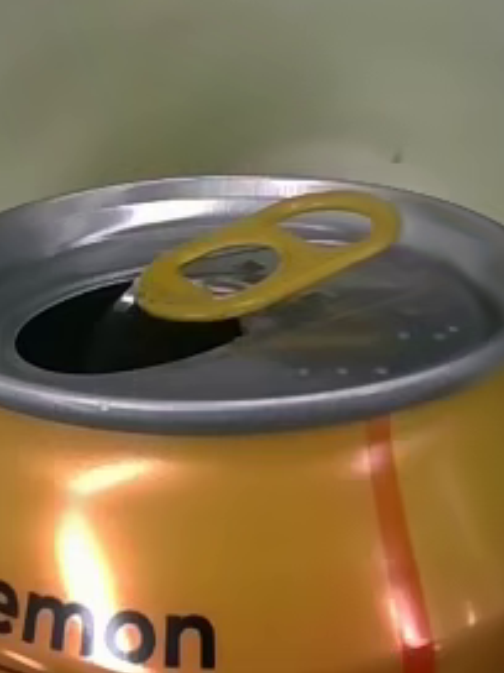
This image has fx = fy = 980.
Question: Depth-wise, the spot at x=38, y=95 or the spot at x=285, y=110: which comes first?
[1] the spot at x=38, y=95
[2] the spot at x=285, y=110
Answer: 1

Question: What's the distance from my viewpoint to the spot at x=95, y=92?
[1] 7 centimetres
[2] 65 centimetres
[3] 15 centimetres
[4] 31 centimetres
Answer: 4

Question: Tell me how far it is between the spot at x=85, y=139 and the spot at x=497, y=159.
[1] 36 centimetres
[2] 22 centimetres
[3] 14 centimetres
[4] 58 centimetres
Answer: 3

